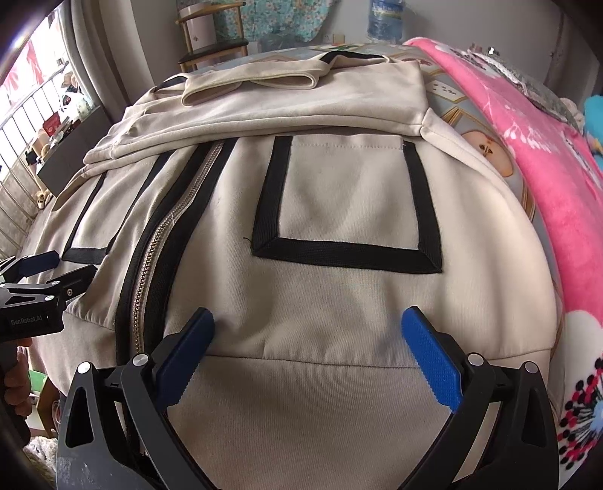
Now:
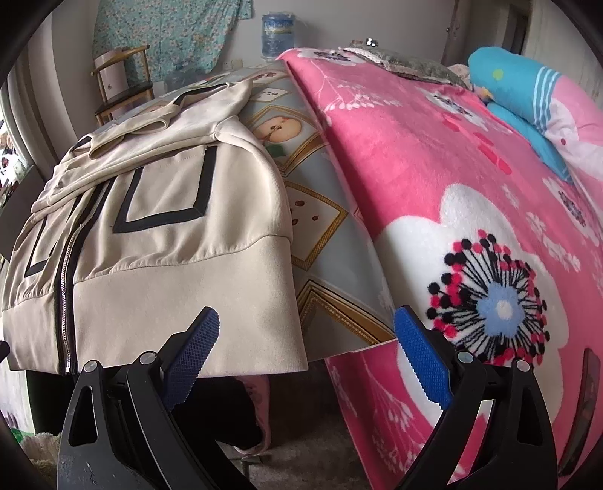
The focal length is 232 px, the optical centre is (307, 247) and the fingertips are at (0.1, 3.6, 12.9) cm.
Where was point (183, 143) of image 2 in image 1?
[369, 122]
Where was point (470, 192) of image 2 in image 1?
out of view
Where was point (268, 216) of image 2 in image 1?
[544, 312]
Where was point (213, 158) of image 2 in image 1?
[418, 163]
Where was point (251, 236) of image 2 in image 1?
[526, 342]
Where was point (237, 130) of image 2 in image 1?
[459, 138]
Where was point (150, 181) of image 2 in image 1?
[314, 166]
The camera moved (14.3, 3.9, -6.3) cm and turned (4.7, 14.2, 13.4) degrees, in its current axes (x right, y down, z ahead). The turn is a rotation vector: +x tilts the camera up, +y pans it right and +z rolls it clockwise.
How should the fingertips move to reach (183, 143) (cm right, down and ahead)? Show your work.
In image 1: (369, 122)
Lens distortion: too large to triangulate
Depth by eye ≈ 24.6 cm
Right of the camera ≈ -16.0 cm
Down from the camera ≈ -13.4 cm
From the fingertips = (right, down, depth) − fingertips = (-16.0, -13.4, 24.6) − (0.1, 3.6, 12.9) = (-16.1, -17.0, 11.7) cm
Between the fingers? no
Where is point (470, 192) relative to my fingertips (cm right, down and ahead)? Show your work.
In image 1: out of view, so can't triangulate
Depth by eye ≈ 19.3 cm
Right of the camera ≈ 16.9 cm
Down from the camera ≈ -5.7 cm
From the fingertips = (right, down, depth) − fingertips = (16.9, -5.7, 19.3) − (0.1, 3.6, 12.9) = (16.8, -9.3, 6.4) cm
Between the fingers? no
